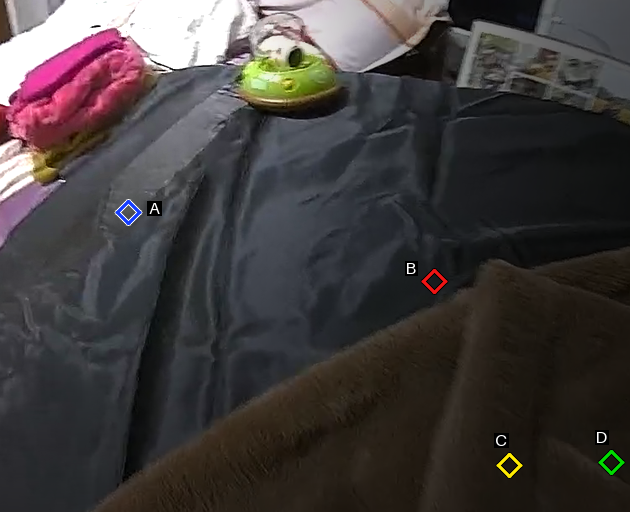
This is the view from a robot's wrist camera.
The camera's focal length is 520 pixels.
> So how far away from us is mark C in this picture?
The camera is 12.2 centimetres from mark C.
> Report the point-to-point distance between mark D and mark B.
Just about 11.4 centimetres.
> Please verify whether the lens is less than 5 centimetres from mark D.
Nope.
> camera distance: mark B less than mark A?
Yep.
